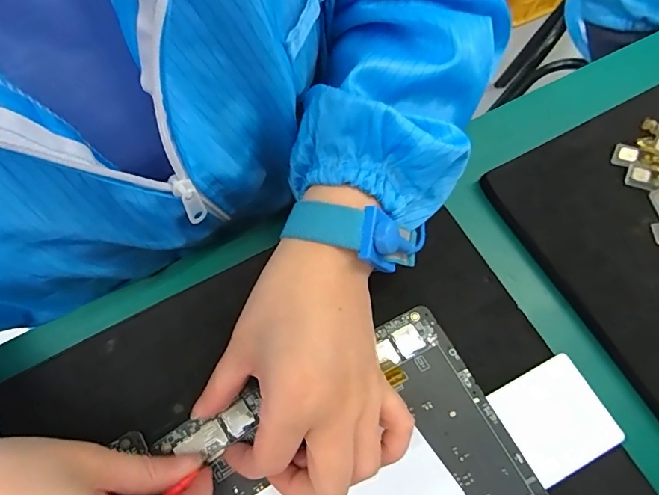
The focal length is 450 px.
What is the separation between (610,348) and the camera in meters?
0.301

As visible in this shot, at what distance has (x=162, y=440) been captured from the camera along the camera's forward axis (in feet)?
0.776

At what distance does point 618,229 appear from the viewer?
12.99 inches

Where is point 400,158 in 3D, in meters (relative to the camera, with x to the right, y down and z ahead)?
(0.033, -0.043, 0.226)

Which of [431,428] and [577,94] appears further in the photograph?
[577,94]

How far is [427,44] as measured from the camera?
0.248 metres

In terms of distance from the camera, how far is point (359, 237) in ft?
0.713

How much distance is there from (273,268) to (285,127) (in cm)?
8.0

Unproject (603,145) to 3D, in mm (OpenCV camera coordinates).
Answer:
(198, -73, 354)

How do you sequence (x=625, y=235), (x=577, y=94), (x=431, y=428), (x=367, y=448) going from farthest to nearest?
(x=577, y=94) > (x=625, y=235) > (x=431, y=428) > (x=367, y=448)

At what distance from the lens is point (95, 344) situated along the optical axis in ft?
0.836

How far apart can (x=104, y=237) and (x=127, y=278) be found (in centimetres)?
6.2

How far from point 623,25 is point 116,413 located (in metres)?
0.811

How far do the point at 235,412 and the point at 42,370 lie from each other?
0.365 ft

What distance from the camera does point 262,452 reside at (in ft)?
0.643

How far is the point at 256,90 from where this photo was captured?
22.8cm

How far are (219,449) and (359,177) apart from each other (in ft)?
0.532

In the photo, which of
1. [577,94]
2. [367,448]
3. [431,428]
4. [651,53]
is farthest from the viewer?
[577,94]

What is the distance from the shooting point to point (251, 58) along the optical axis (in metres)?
0.214

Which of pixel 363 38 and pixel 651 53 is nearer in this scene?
pixel 363 38

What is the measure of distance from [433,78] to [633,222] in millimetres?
197

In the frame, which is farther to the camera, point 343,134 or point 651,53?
point 651,53

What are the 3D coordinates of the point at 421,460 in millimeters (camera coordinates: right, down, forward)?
(61, 145, 300)
